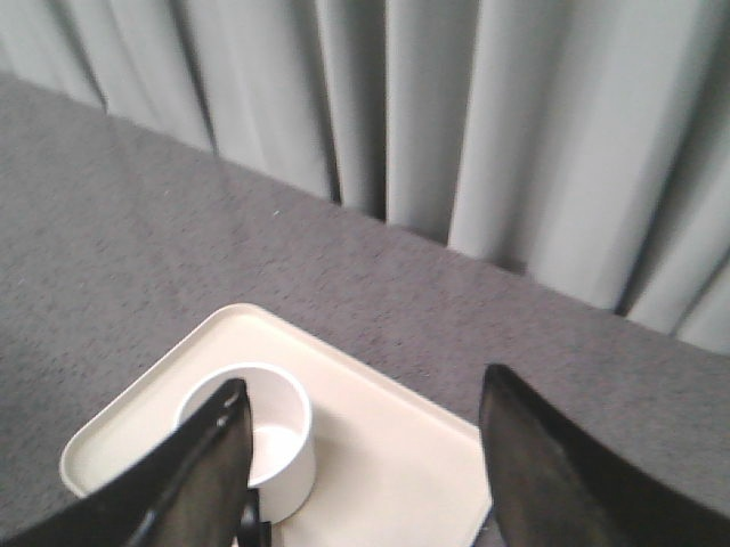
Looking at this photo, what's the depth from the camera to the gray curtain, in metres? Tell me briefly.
Roughly 0.497m from the viewpoint.
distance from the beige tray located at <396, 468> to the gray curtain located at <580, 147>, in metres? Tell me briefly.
Roughly 0.316m.
